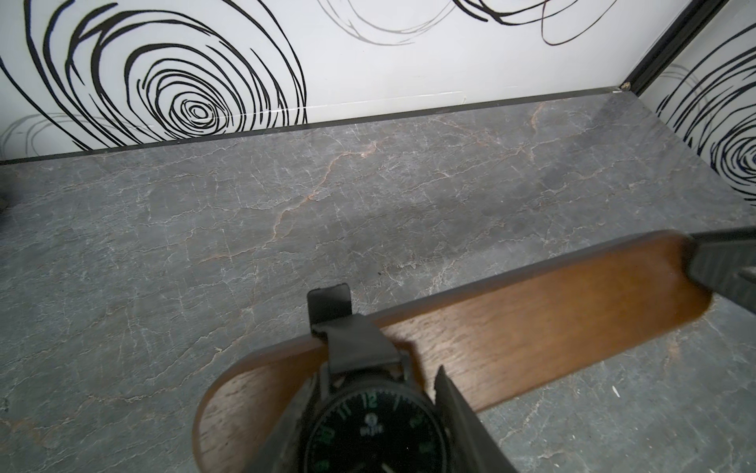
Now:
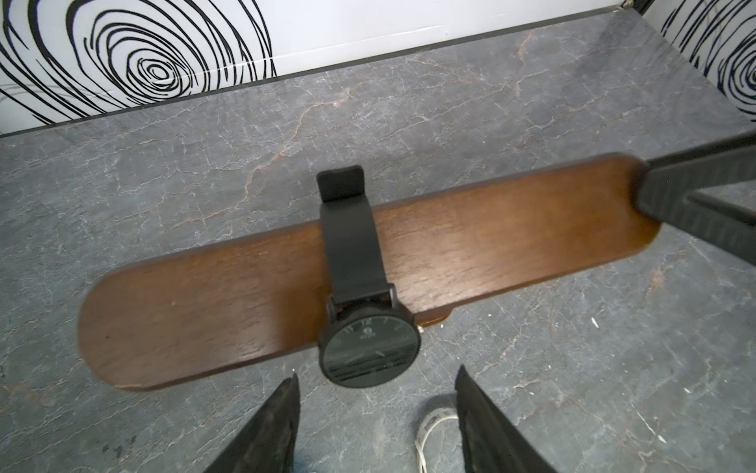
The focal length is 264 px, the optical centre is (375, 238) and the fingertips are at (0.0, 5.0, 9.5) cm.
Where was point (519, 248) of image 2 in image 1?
[570, 333]
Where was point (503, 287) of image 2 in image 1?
[543, 381]
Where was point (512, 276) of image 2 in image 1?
[556, 366]
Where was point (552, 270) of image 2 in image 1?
[599, 355]
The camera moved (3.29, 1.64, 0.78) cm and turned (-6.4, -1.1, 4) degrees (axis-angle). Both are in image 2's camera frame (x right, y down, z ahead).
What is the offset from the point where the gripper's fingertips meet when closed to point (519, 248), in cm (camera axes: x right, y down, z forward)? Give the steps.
Match in image 1: (570, 333)
Lens distortion: small
Without the rotation = (570, 333) rotated by (6.4, 1.1, -4) degrees = (577, 288)
Shift in x = 577 - 519 = 58 px
Pixels from centre = 577 - 375 = 202 px
Depth = (focal length * move right - pixels from centre * move ahead) / shift = (264 * 3.29 - 202 * 0.78) / 58 = (868.56 - 157.56) / 58 = 711 / 58 = 12.3 cm
Right of the camera = (x - centre x) * depth / focal length = (519 - 375) * 12.3 / 264 = 6.7 cm
Down from the camera = (y - centre y) * depth / focal length = (248 - 238) * 12.3 / 264 = 0.5 cm
From the fingertips = (right, down, depth) - fingertips = (6.7, 0.5, 12.3) - (0.0, 5.0, 9.5) = (6.7, -4.5, 2.8) cm
Between the fingers? no
